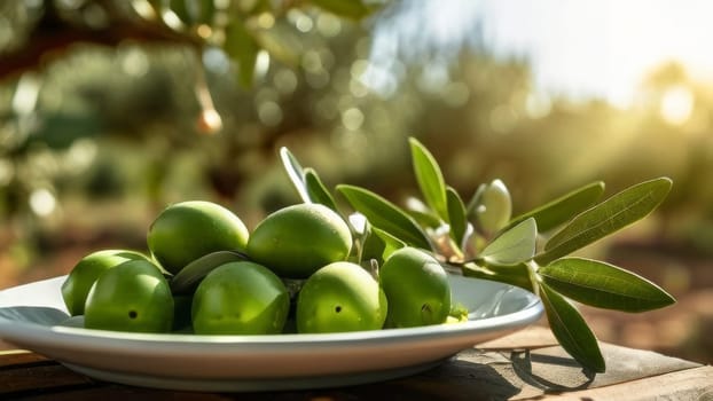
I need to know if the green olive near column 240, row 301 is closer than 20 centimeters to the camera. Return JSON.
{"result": false}
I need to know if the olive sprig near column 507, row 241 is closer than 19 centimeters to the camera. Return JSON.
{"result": false}
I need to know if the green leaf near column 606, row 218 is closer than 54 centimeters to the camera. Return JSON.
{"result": true}
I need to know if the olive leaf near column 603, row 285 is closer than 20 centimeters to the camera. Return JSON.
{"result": false}
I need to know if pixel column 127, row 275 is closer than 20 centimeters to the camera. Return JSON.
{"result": false}
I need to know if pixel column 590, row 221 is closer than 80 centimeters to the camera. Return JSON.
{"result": true}
